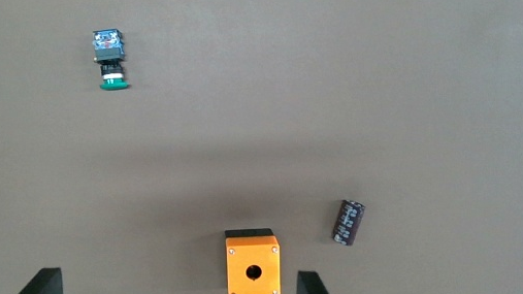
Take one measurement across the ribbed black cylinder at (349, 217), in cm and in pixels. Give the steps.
Real size ≈ 6.7 cm
Opposite edges: (340, 244), (355, 201)
Size in pixels = √((355 − 340)² + (244 − 201)²) = 46 px
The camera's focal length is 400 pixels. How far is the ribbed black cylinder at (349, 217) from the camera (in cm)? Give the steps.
Depth = focal length × real size ÷ size in pixels = 400 × 6.7 ÷ 46 = 58.3 cm
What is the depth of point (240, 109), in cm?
57.8
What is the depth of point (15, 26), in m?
0.559
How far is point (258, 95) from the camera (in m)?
0.576
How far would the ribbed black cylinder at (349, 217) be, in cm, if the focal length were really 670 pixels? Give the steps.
Depth = focal length × real size ÷ size in pixels = 670 × 6.7 ÷ 46 = 97.6 cm
